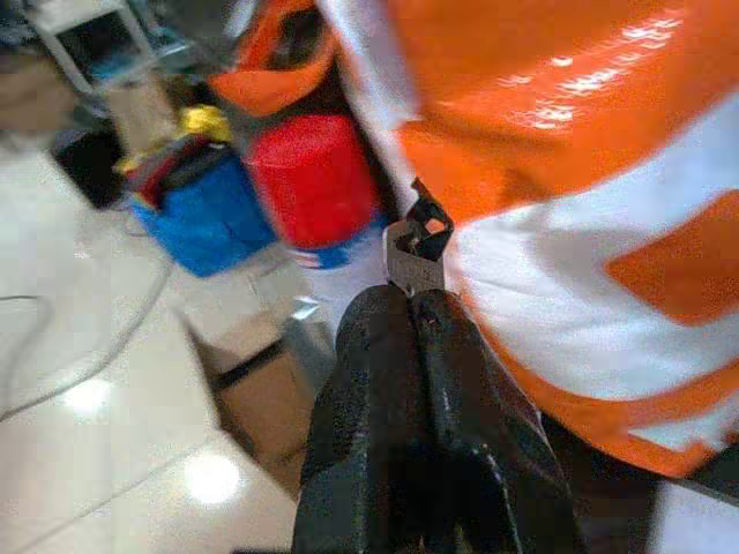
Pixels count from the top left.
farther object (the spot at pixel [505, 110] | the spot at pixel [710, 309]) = the spot at pixel [710, 309]
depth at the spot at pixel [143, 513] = 94.3 centimetres
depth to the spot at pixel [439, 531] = 6.1 centimetres
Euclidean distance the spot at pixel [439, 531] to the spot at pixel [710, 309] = 17.2 centimetres
